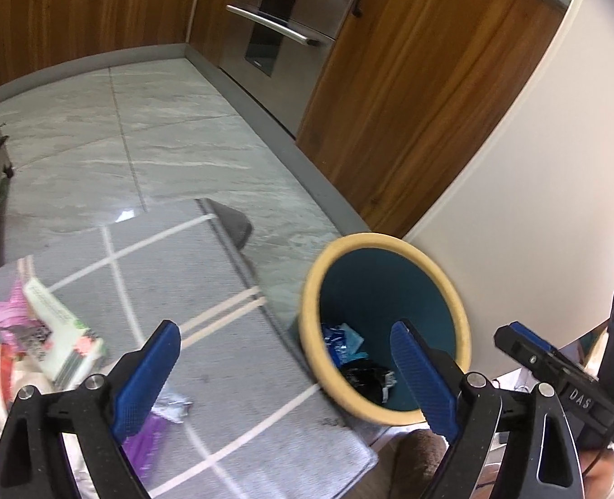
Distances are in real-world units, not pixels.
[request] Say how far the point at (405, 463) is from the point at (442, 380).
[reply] From the point at (405, 463) to the point at (442, 380) it is 21.1 inches.
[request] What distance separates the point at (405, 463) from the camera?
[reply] The point at (405, 463) is at a depth of 16.0 inches.
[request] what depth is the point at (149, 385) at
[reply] The camera depth at the point at (149, 385) is 2.8 inches.
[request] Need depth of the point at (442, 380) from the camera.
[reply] From where the picture was taken, the point at (442, 380) is about 2.8 inches away.
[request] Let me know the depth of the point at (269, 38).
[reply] Looking through the camera, the point at (269, 38) is about 26.2 inches away.
